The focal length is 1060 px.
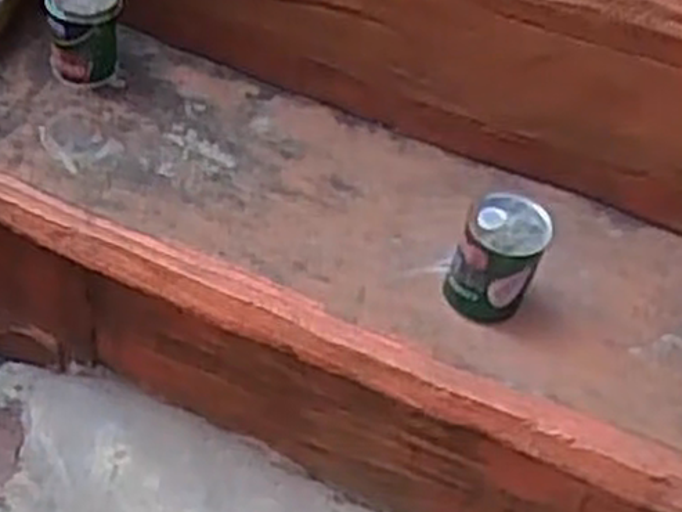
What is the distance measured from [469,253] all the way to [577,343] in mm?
216

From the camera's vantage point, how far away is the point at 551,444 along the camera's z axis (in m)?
1.311

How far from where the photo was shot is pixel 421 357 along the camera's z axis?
1358 millimetres

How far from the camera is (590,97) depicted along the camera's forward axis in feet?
4.771

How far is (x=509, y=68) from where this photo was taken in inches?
58.43

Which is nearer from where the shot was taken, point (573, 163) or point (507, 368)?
point (507, 368)

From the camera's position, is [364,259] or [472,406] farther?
[364,259]

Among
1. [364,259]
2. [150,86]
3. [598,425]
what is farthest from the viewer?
[150,86]

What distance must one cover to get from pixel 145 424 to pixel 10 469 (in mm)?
220

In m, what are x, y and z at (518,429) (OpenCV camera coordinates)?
(0.211, 0.210, 1.318)

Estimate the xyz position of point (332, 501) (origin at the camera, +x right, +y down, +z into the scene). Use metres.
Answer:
(-0.013, 0.371, 1.605)

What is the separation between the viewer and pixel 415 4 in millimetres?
1474

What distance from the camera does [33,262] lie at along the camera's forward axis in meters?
1.508

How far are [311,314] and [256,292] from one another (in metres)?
0.080

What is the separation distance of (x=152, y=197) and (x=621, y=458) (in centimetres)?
69.8

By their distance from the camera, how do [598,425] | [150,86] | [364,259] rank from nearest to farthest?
[598,425] → [364,259] → [150,86]

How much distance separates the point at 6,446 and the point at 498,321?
763 mm

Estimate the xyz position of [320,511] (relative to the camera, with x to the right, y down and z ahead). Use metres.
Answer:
(-0.032, 0.385, 1.597)

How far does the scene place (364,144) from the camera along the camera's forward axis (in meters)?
1.595

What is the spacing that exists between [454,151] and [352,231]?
0.221 m

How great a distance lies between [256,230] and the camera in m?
1.463

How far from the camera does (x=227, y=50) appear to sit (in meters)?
1.645

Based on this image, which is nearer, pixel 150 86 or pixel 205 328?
pixel 205 328
